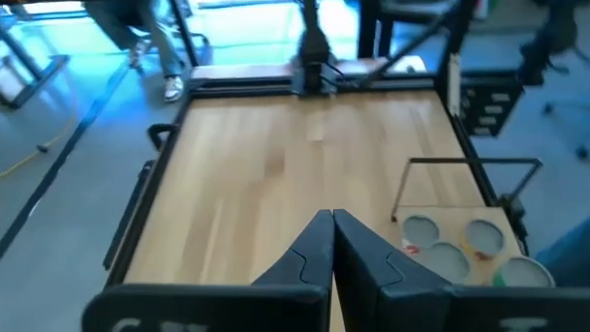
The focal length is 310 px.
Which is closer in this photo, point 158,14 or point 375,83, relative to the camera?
point 375,83

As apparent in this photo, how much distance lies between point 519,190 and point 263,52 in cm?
228.9

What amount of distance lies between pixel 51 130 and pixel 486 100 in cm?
263.2

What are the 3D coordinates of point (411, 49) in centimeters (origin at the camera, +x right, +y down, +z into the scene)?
(29.6, -29.6, 79.2)

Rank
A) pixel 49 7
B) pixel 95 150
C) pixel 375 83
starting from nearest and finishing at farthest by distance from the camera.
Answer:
pixel 375 83, pixel 95 150, pixel 49 7

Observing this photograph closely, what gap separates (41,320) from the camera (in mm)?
1381

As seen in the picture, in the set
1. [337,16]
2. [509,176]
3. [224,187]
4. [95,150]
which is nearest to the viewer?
[224,187]

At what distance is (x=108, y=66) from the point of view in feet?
8.92

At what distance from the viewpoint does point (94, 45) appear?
115.24 inches

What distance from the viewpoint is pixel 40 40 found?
308.9 centimetres

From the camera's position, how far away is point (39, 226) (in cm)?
170.9

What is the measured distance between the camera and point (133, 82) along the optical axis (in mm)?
2539

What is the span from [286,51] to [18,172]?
1.99 meters

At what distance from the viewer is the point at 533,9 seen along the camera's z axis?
9.139ft

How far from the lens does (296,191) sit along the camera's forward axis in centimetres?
69.2

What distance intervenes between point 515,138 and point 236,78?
5.506ft

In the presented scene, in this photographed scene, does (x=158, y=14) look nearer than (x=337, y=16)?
Yes

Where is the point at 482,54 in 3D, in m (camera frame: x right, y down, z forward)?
(1.438, -0.852, 2.363)

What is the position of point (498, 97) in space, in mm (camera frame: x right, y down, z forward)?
(587, -199, 890)

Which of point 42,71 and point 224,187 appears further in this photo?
point 42,71

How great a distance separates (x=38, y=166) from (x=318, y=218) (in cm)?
251.6

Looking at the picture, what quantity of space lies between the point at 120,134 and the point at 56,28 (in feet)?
6.69

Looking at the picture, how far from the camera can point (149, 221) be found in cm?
66.9
